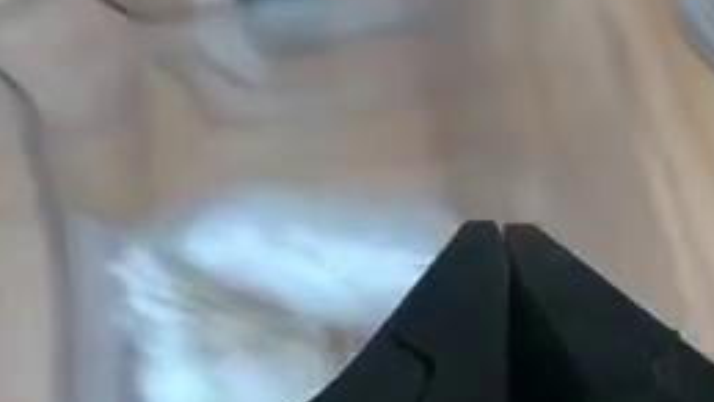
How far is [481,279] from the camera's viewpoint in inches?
3.43

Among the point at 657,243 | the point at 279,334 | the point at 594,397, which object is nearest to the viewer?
the point at 594,397

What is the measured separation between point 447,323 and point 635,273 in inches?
10.89

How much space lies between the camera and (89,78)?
0.380m

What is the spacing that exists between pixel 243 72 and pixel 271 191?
0.054 meters

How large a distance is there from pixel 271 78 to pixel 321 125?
30mm

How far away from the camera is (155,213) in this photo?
0.359 meters

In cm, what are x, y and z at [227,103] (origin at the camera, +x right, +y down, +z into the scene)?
(-5.2, -4.1, 37.1)

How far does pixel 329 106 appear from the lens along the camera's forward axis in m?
0.367

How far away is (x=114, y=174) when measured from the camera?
0.365 meters

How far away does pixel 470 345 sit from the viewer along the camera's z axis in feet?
0.241

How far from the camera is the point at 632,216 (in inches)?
13.51

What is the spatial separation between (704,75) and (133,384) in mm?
249

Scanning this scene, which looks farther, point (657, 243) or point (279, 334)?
point (657, 243)

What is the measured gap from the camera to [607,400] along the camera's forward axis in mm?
64

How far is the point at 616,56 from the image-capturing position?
0.365 meters

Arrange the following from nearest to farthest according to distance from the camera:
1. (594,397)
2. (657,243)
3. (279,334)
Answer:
(594,397), (279,334), (657,243)

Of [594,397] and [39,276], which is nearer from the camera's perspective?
[594,397]

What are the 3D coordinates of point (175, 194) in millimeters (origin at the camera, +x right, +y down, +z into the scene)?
(-70, -4, 360)

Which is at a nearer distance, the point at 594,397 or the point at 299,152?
the point at 594,397

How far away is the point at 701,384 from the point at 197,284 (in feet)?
0.745

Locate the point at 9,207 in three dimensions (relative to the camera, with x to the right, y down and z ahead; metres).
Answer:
(-0.135, 0.002, 0.364)

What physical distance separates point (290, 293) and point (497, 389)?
0.215m
